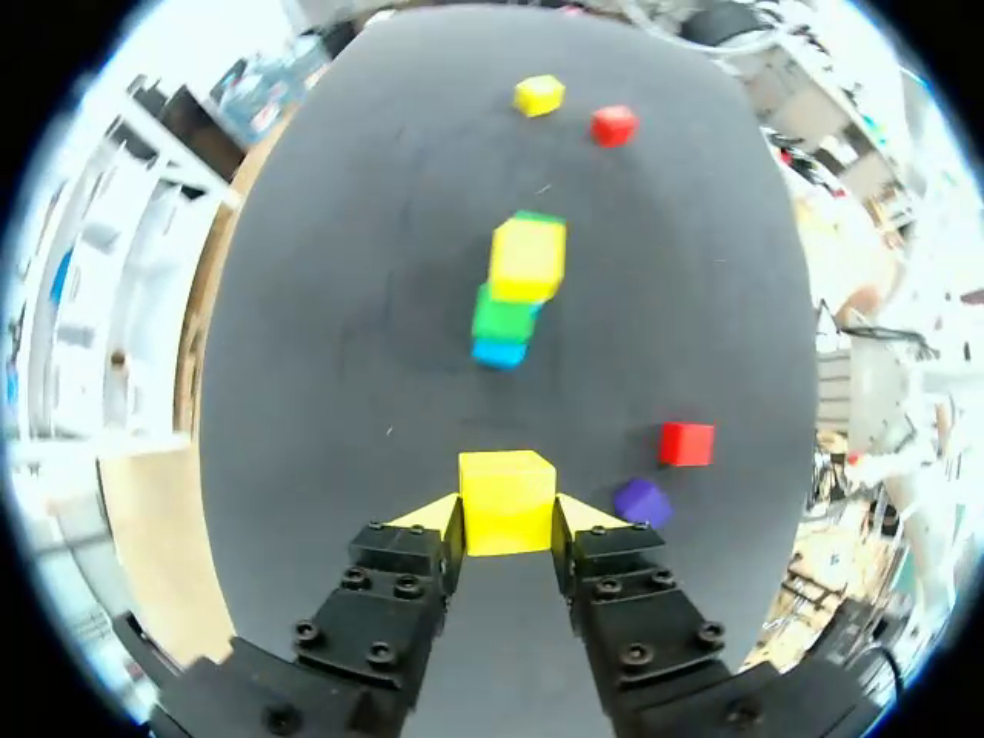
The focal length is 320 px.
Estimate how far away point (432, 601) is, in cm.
6.2
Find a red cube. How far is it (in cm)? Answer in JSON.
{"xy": [688, 442], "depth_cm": 20.5}
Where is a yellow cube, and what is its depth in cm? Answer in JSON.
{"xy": [508, 485], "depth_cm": 10.3}
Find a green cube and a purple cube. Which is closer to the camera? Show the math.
Green cube: at (500, 322), depth ≈ 17.8 cm
Purple cube: at (640, 503), depth ≈ 20.1 cm
Depths: 17.8 < 20.1
Answer: green cube
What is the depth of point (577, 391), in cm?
23.6
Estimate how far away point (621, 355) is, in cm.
23.9
